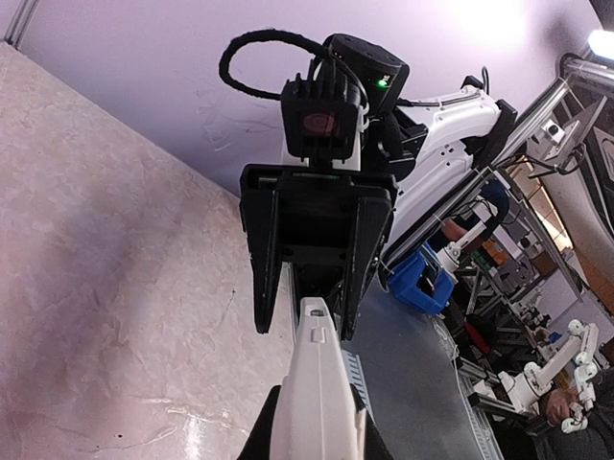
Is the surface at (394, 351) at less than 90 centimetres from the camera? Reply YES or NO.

YES.

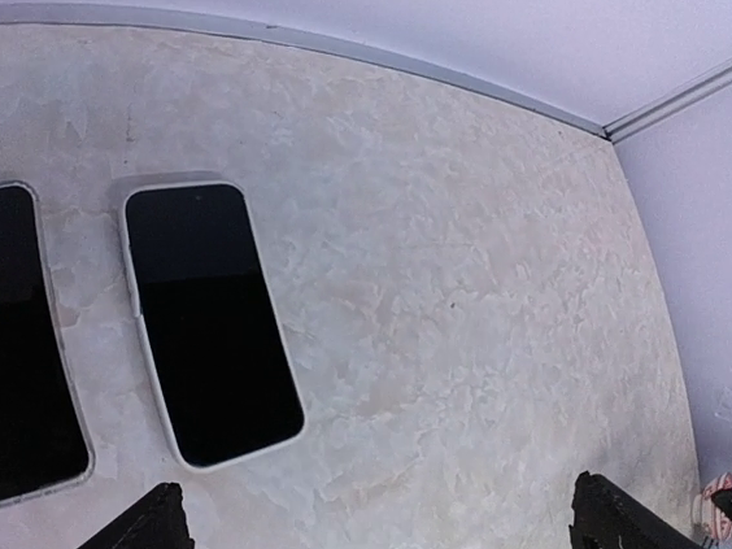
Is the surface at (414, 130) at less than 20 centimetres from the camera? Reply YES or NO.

NO.

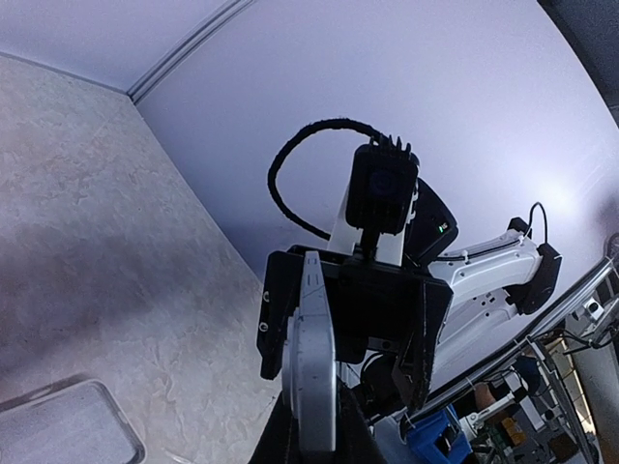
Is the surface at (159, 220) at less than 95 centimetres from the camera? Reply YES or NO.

YES.

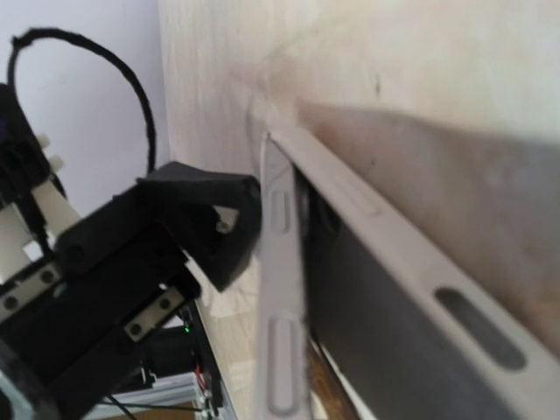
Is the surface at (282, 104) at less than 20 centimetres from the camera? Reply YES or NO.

YES.

